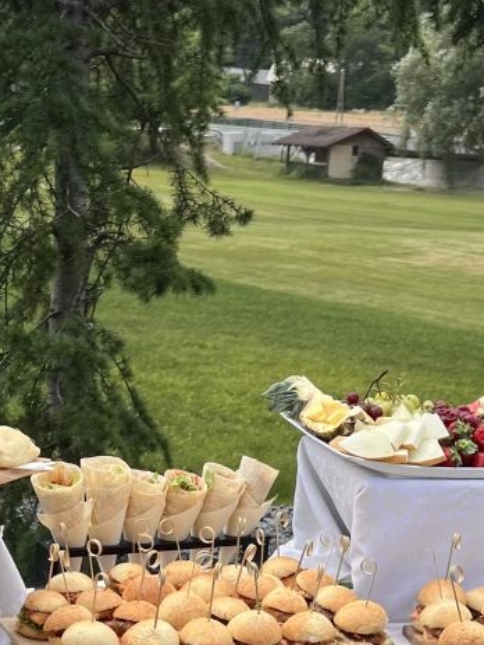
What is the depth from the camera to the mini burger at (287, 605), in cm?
305.1
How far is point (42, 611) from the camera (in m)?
2.998
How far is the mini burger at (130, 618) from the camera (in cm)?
294.5
